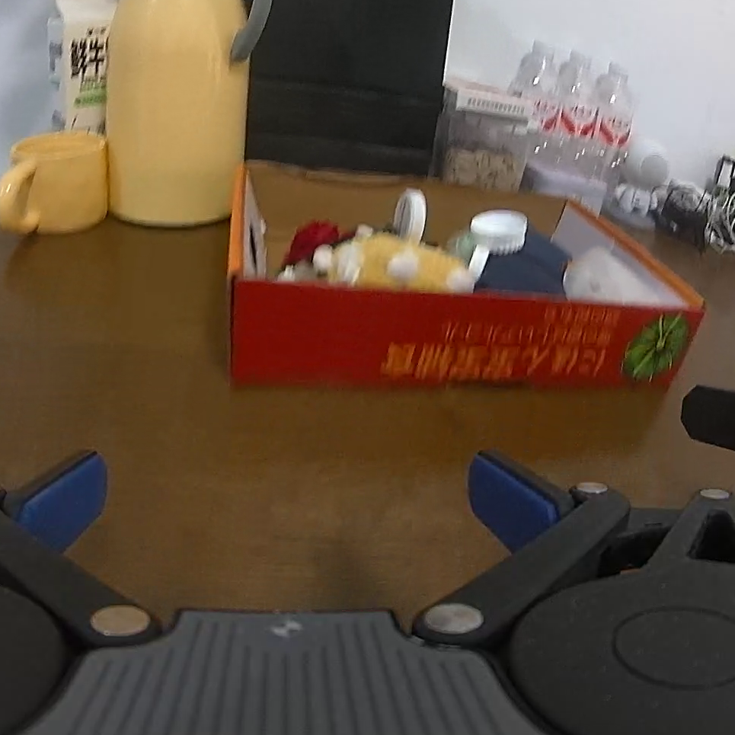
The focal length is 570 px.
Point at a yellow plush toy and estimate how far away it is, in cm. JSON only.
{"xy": [382, 261], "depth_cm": 32.8}
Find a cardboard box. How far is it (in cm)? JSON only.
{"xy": [293, 333], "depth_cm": 30.5}
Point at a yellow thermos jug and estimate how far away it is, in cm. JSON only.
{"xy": [183, 37], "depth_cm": 44.3}
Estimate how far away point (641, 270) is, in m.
0.392
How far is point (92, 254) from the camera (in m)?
0.465
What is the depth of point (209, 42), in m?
0.452
